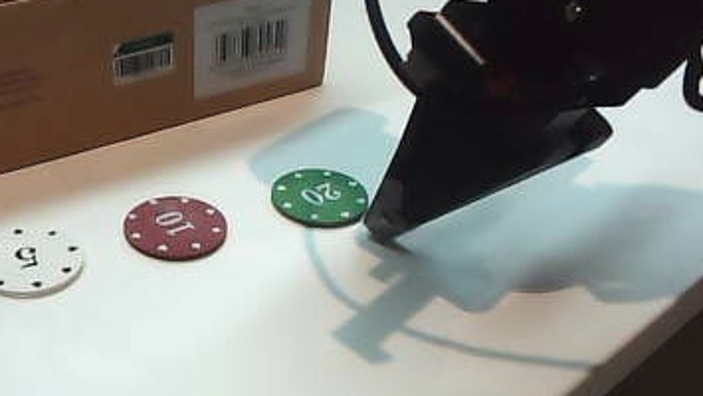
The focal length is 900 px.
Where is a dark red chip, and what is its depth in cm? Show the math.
Pixel: (171, 228)
Endpoints: (123, 228), (226, 228)
Size in pixels = 226 − 123 = 103 px
Actual size ≈ 3.8 cm
Depth = focal length × actual size / size in pixels = 900 × 3.8 / 103 = 33.2 cm
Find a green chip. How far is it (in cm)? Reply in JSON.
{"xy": [311, 195], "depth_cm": 35.1}
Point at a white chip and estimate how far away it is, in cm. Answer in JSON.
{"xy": [20, 262], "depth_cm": 31.1}
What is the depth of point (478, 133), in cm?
28.7
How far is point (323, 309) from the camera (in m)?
0.30
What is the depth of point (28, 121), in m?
0.35
